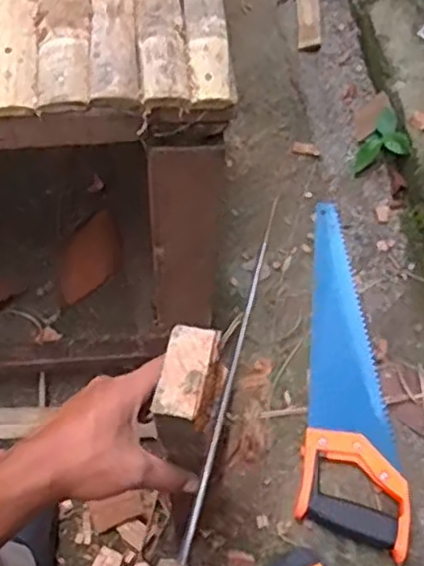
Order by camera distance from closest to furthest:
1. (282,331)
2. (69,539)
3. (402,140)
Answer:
(69,539) → (282,331) → (402,140)

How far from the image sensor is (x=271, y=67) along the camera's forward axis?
1.019 meters

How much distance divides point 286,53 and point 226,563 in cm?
70.8

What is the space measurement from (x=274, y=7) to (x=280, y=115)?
19.2cm

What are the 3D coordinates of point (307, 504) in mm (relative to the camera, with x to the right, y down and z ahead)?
(102, 239, 735)

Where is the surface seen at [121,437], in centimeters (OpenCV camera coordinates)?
(-6.1, 10.5, 46.1)

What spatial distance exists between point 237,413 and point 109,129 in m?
0.432

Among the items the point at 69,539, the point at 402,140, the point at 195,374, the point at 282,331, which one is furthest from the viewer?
the point at 402,140

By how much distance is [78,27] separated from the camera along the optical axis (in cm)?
44.9

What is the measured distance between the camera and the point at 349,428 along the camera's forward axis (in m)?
0.784

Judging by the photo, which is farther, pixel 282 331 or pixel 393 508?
pixel 282 331

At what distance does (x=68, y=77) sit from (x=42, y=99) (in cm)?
2.1

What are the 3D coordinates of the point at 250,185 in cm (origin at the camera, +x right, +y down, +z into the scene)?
(5.0, -12.6, 93.2)

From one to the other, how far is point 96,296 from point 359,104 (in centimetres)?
47.0

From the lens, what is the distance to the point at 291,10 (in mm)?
1075

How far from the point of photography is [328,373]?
2.681 feet

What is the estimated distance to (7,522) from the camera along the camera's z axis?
39.6 cm

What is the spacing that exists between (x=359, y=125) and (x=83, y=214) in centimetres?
40.4

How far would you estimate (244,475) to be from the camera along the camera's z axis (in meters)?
0.760

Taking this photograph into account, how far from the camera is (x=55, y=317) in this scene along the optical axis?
826mm

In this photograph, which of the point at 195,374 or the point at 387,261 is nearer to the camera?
the point at 195,374

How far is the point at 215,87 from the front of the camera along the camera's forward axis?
0.437 m
